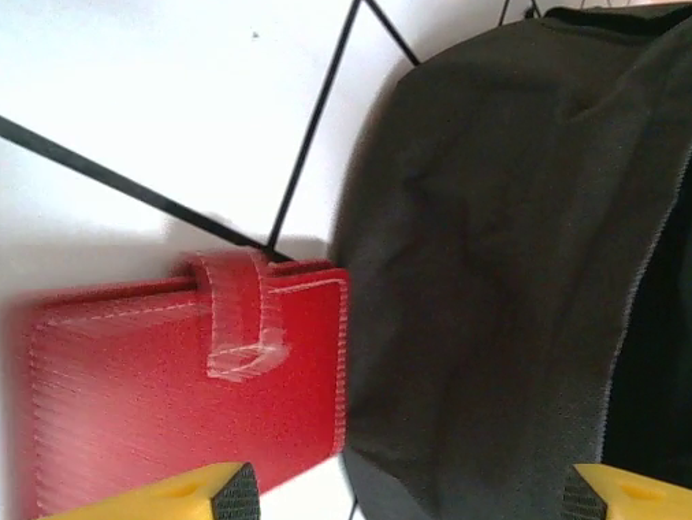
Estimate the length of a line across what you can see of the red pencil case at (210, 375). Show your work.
Actual size: about 9.9 cm
Endpoints: (14, 398), (344, 360)
Apparent size = sqrt((344 - 14)^2 + (398 - 360)^2) = 332 px
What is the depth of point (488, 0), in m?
0.267
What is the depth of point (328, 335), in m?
0.187
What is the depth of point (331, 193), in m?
0.197
